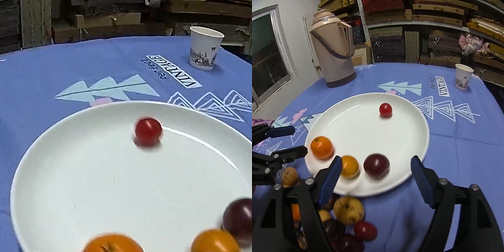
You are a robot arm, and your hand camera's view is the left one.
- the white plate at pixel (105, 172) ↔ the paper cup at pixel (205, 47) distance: 37 cm.
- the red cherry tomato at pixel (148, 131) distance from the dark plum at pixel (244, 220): 14 cm.
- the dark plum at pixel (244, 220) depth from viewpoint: 18 cm.
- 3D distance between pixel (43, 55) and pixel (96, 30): 85 cm.
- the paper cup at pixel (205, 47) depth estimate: 51 cm.
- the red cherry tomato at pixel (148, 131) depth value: 29 cm.
